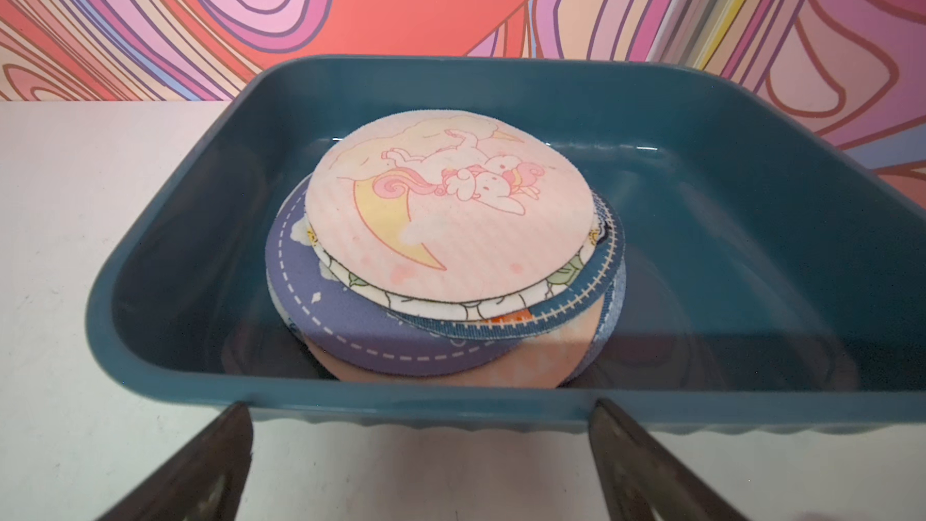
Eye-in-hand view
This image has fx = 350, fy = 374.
distance, fingertips to the storage box near (748, 213) (centimetres): 26.5
